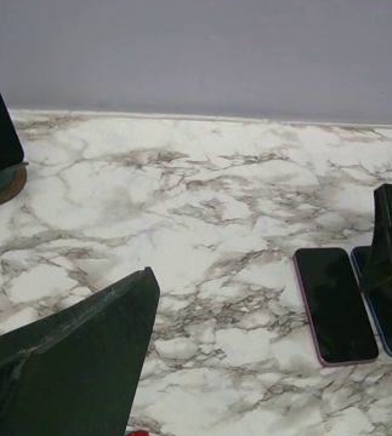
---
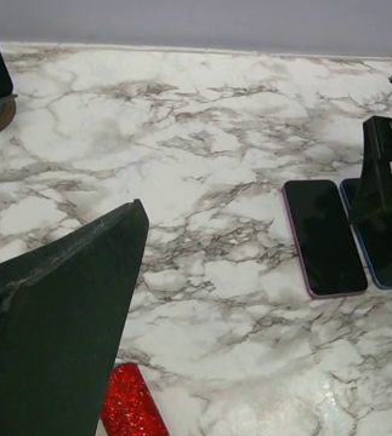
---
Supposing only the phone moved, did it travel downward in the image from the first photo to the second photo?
no

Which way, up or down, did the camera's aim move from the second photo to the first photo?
up

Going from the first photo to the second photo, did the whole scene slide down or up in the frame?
up

